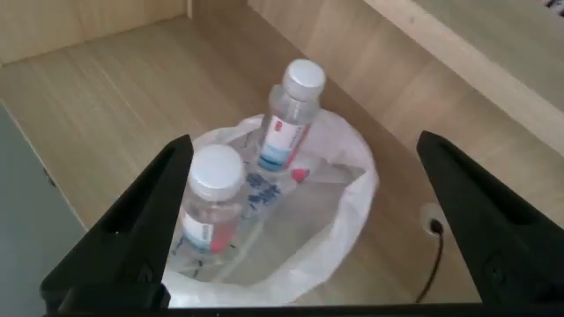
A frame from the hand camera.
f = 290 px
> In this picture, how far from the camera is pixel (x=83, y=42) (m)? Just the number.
0.458
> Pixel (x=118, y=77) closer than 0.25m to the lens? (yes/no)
no
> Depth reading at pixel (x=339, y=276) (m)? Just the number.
0.362
